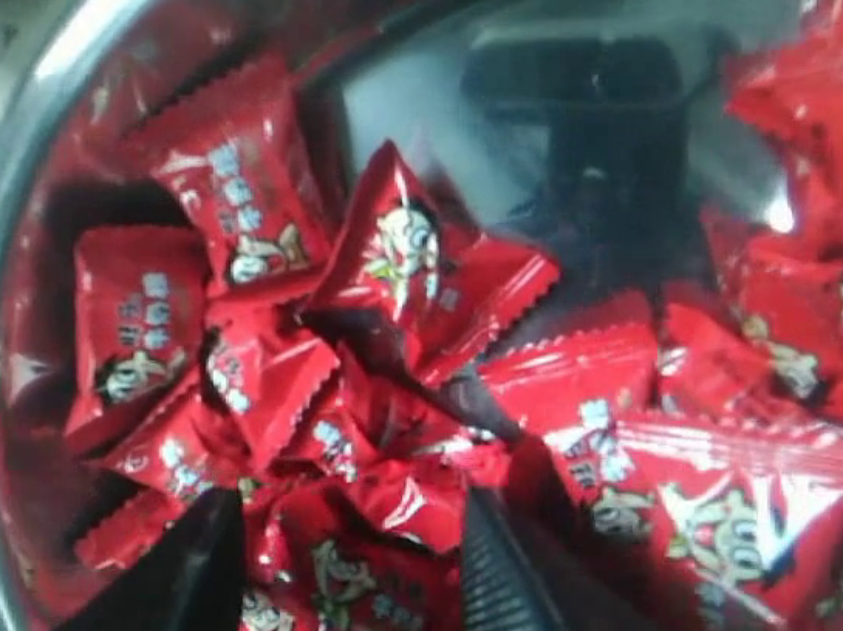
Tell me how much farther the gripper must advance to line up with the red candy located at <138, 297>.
I'd say 2.3 cm.

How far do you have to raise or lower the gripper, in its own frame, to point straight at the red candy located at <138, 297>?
For the arm to point straight at the red candy located at <138, 297>, its up/down shift in the end effector's frame is 3.3 cm up.

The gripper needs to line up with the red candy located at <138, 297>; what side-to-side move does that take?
Roughly 3.6 cm left for the red candy located at <138, 297>.

